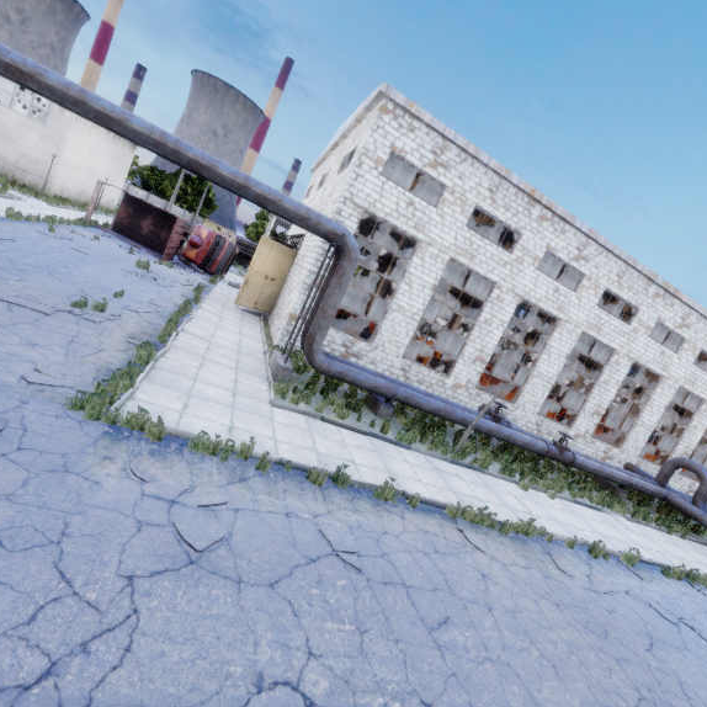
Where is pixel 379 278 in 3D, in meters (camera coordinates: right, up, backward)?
(2.51, 6.89, -36.24)

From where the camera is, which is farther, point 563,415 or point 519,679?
point 563,415

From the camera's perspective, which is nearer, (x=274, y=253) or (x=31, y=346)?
(x=31, y=346)

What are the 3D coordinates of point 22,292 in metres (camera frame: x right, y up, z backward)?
(-8.65, 1.61, -10.66)

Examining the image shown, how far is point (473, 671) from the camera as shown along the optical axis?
196 inches

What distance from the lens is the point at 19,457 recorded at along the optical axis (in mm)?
5203

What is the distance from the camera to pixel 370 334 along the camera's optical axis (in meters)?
21.8

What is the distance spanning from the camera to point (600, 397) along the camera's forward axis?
73.3ft

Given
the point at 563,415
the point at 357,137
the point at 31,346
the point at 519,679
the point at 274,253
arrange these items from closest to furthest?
the point at 519,679
the point at 31,346
the point at 357,137
the point at 274,253
the point at 563,415

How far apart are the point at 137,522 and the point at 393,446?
7.90 meters

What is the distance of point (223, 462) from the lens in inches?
279

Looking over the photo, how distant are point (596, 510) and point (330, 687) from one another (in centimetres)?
1488

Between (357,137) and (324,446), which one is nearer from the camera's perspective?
(324,446)

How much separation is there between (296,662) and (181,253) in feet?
102

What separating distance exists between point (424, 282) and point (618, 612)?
13.3m

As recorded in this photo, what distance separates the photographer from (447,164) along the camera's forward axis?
658 inches

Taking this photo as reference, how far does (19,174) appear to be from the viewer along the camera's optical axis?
3045 centimetres

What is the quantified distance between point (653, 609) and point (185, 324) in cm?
1563

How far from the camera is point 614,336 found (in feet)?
70.2

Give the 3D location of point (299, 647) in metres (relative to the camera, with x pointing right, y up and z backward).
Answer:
(-0.57, -3.19, -4.31)

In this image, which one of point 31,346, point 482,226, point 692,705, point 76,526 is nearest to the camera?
point 76,526

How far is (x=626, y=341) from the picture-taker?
21717 millimetres

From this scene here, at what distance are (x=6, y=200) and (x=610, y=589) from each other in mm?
32193
